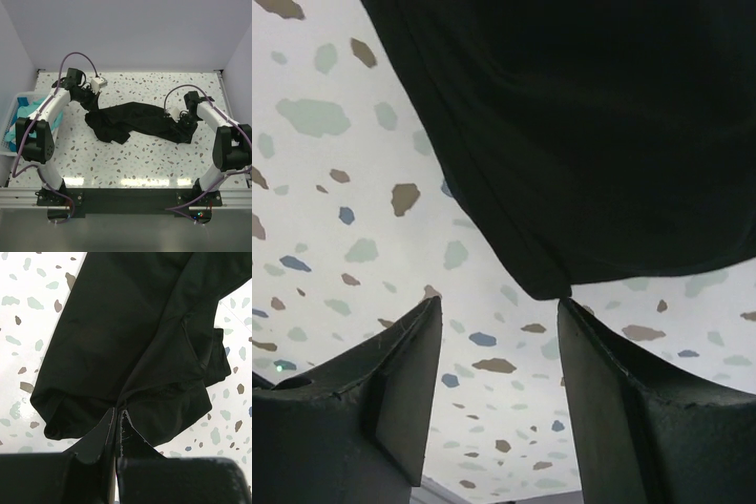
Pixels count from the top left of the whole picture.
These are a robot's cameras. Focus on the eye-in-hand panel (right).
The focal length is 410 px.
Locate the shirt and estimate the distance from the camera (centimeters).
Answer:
(619, 136), 15.1 centimeters

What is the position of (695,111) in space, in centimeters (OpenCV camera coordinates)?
(6.6, -4.8, 14.2)

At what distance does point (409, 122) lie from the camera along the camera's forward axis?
157 mm

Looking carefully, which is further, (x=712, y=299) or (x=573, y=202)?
(x=712, y=299)

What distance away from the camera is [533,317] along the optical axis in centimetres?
22.1

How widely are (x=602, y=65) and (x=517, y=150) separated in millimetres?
41

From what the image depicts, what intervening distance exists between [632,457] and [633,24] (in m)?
0.121

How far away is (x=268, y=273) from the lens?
0.723ft

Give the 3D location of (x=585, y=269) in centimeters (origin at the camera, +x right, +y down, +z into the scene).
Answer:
(3.8, 0.8, 19.2)

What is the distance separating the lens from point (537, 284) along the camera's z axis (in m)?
0.203

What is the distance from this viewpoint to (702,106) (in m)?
0.141

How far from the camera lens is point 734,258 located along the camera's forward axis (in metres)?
0.181

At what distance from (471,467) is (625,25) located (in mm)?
349

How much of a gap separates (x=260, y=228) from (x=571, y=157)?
0.501 feet

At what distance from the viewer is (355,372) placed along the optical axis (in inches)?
3.22

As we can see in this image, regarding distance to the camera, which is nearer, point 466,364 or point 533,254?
point 533,254

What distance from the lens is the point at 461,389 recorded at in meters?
0.273

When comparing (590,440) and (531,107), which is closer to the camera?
(590,440)
